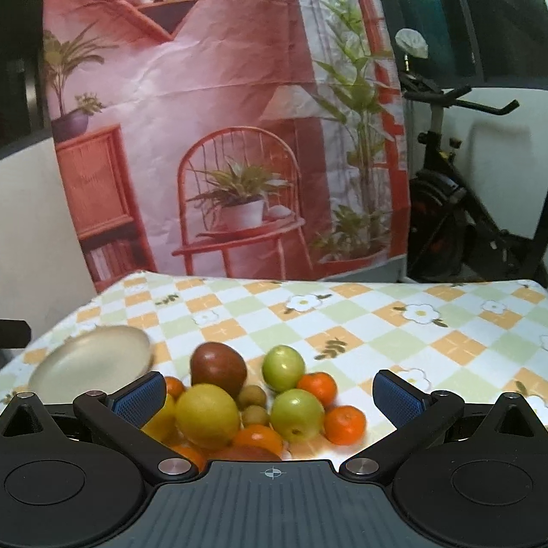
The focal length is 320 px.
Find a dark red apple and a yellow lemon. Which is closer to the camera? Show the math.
Dark red apple: pixel (217, 366), depth ≈ 30.5 cm
Yellow lemon: pixel (207, 414), depth ≈ 25.6 cm
Compare the depths: 25.6 < 30.5
Answer: yellow lemon
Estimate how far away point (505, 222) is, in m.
1.104
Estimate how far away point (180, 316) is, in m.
0.519
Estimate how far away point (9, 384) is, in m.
0.381
